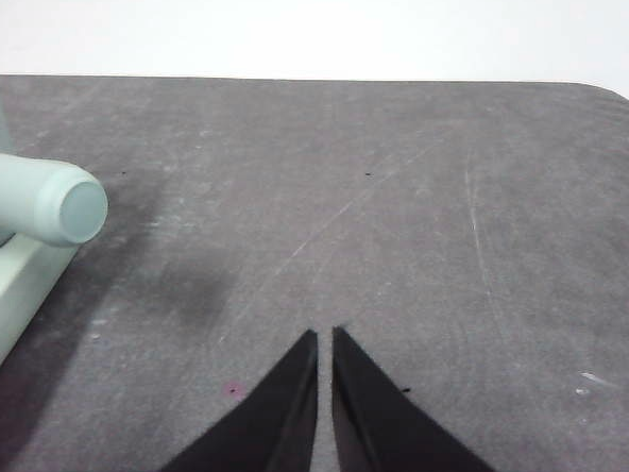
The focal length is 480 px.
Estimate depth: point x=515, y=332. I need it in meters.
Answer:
0.288 meters.
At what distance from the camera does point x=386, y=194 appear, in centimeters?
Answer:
Approximately 42.0 centimeters.
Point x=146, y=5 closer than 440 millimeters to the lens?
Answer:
no
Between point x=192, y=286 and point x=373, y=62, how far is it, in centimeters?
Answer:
About 48.0 centimeters apart.
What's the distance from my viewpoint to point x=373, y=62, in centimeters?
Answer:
Maybe 67.1 centimeters.
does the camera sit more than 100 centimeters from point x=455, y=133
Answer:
no
